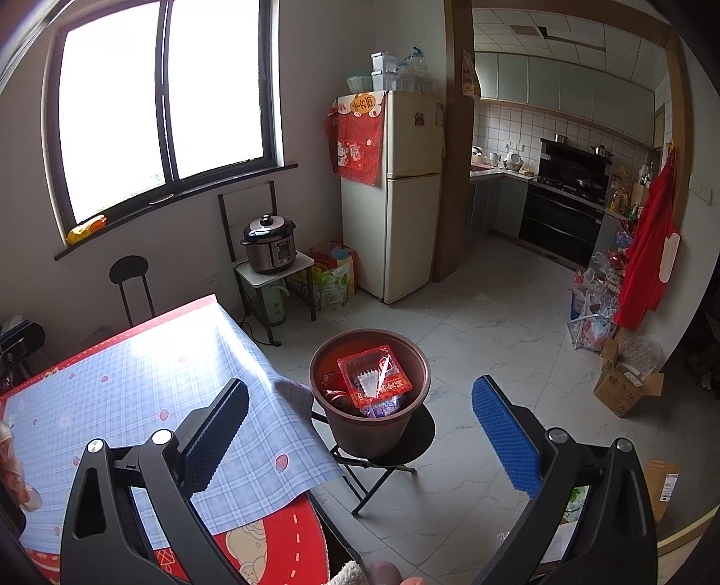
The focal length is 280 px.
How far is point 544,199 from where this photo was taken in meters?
2.338

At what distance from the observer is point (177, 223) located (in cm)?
126.4

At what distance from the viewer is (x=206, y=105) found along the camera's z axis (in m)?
1.162

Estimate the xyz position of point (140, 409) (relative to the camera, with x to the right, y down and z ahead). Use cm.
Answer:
(-46.8, 23.8, 42.4)

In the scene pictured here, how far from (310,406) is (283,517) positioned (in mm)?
250

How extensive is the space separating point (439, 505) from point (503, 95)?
3786 millimetres

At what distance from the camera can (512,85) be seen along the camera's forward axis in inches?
82.85

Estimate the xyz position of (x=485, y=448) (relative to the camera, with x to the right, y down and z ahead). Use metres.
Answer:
(0.577, 0.676, 1.029)

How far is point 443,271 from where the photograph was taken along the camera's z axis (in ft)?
7.059

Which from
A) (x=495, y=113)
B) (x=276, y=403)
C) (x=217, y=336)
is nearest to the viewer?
(x=276, y=403)

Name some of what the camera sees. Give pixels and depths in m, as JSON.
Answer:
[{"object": "red plastic food tray", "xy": [376, 376], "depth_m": 0.601}, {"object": "small black folding stool", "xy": [383, 455], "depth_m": 0.662}, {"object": "bench", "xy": [135, 360], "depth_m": 0.534}]

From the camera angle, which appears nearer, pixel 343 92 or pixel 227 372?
pixel 227 372

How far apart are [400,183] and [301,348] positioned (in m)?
1.112

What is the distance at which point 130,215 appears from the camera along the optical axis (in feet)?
3.389

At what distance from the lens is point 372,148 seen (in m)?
1.410

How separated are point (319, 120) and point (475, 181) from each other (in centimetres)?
143.7

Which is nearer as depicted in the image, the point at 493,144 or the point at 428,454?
the point at 428,454

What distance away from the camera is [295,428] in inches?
15.59
